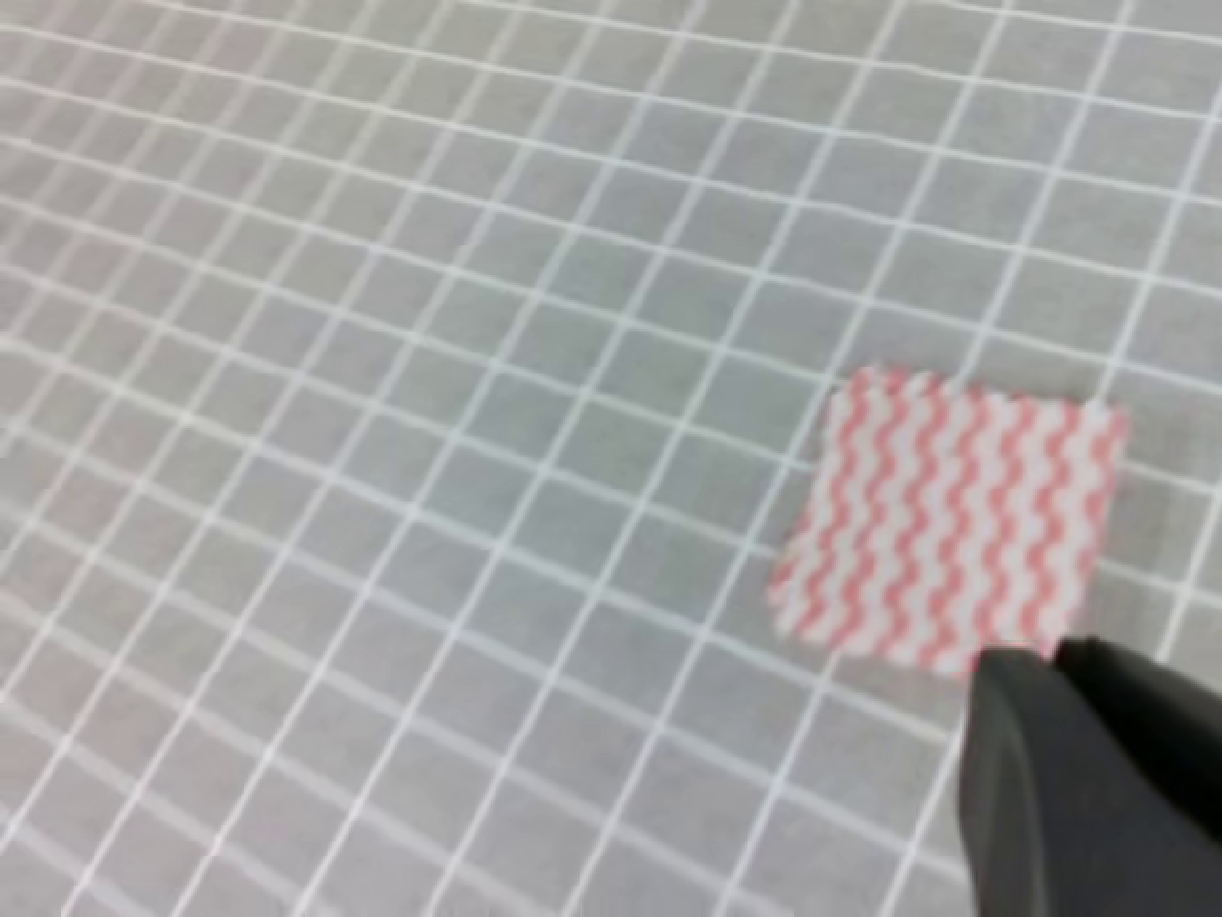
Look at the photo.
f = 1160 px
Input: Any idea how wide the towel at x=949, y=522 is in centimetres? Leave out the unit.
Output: 9.9
